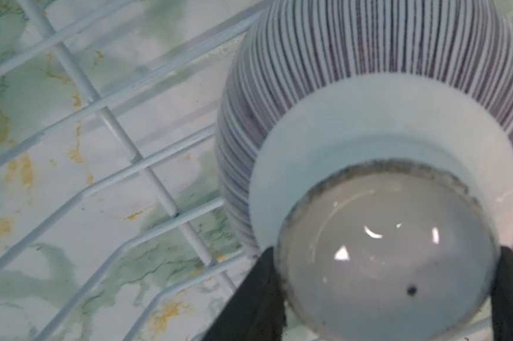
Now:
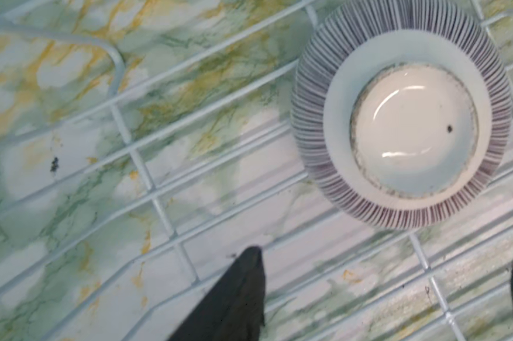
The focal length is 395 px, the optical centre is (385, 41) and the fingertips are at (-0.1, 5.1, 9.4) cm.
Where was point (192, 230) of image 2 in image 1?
[125, 94]
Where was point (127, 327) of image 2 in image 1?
[64, 202]
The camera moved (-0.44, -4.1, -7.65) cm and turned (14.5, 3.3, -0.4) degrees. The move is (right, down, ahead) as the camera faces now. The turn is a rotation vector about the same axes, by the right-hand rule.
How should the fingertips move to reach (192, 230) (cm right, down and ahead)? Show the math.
In image 1: (125, 94)
Lens distortion: small
Corrected for the turn = (125, 94) rotated by (-14.5, -3.3, 0.4) degrees = (70, 204)
Parallax in x = 70 - 192 = -122 px
Pixels from centre = 70 - 385 = -315 px
Depth = (focal length * move right - pixels from centre * move ahead) / parallax = (395 * (-0.44) - (-315) * (-7.65)) / (-122) = (-173.8 - 2409.75) / (-122) = -2583.55 / (-122) = 21.2 cm
Right of the camera ≈ -10.4 cm
Down from the camera ≈ 9.5 cm
Offset = (right, down, depth) - fingertips = (-10.4, 9.5, 21.2) - (-0.1, 5.1, 9.4) = (-10.3, 4.4, 11.8) cm
Between the fingers? no
